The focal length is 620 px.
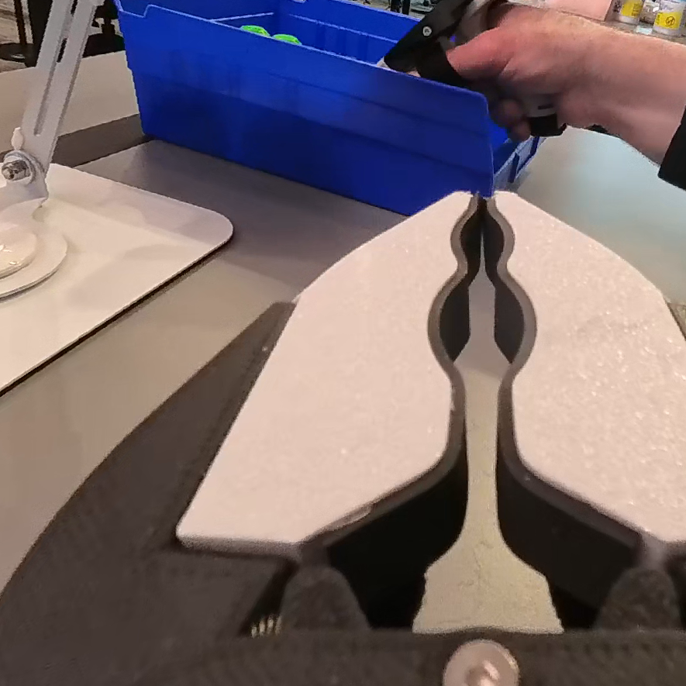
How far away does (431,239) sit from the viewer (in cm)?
10.7

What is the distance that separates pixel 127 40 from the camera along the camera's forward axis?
0.46 m

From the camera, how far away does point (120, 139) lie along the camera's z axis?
50.4 centimetres

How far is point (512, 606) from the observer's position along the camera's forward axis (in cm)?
21.4

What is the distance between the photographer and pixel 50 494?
0.25 m

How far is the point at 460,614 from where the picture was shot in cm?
21.2

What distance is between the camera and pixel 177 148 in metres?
0.50

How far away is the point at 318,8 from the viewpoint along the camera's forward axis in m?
0.58

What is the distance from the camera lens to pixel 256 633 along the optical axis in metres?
0.07
